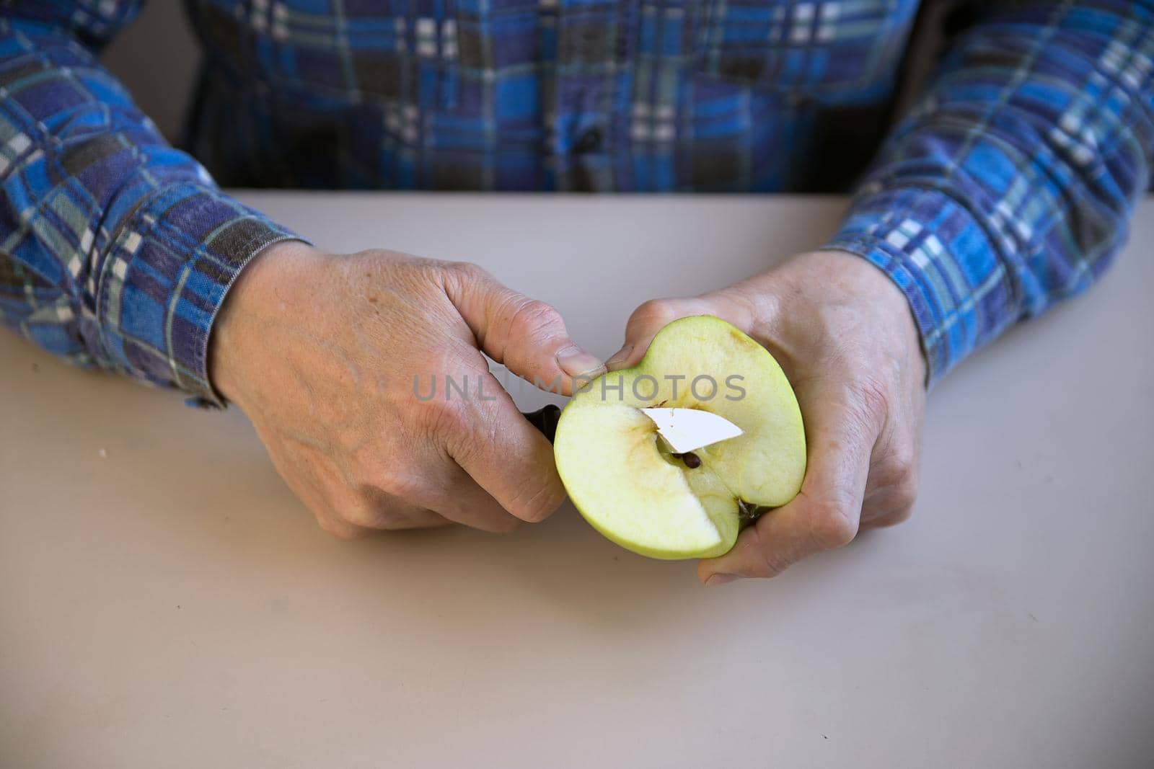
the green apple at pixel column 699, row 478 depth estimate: 36.1 centimetres
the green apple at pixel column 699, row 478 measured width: 7.2 centimetres
